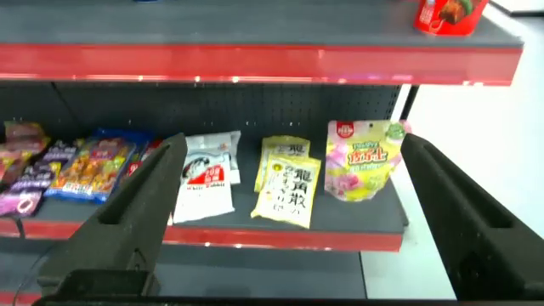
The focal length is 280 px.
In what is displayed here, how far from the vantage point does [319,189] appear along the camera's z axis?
2.257 feet

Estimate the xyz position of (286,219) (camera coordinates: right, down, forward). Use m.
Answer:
(0.028, 0.145, 0.613)

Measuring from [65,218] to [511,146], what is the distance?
1.919 meters

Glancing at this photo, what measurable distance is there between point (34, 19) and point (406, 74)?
48.5 centimetres

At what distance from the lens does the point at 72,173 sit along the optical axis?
69.1 cm

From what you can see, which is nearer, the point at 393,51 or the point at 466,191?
the point at 466,191

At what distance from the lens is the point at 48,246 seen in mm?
1036

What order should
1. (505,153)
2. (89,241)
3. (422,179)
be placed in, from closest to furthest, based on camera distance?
(89,241)
(422,179)
(505,153)

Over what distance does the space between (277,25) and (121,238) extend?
324 mm

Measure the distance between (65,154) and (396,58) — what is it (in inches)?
33.40

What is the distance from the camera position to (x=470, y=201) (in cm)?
8.7

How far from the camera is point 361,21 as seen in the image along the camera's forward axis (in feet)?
1.148

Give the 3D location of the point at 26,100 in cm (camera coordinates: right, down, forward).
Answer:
(-68.1, -14.5, 77.3)

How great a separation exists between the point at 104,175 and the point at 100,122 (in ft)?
0.675

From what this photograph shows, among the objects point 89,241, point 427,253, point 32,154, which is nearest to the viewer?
point 89,241

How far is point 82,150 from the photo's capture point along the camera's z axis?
0.750m

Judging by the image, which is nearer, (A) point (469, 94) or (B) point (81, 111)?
(B) point (81, 111)

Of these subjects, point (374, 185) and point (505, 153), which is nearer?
point (374, 185)

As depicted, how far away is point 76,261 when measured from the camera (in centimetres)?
6.5

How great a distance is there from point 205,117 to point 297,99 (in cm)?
25.6

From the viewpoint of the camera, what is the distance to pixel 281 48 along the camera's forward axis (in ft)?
0.996

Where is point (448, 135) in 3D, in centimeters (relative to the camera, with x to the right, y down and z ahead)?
(94.2, -9.4, 152.1)

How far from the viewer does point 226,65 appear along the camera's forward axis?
311mm
